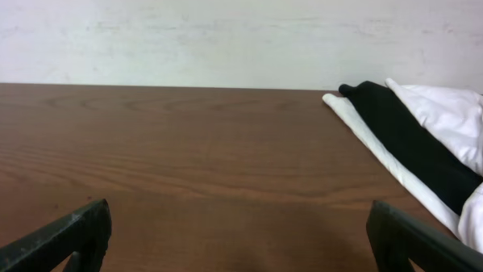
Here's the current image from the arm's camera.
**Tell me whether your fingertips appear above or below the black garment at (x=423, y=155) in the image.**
Below.

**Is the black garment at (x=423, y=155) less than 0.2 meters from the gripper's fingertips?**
No.

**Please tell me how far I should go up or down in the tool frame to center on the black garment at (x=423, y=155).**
Down by 0.114 meters.

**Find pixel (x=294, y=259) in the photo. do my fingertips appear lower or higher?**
Higher.

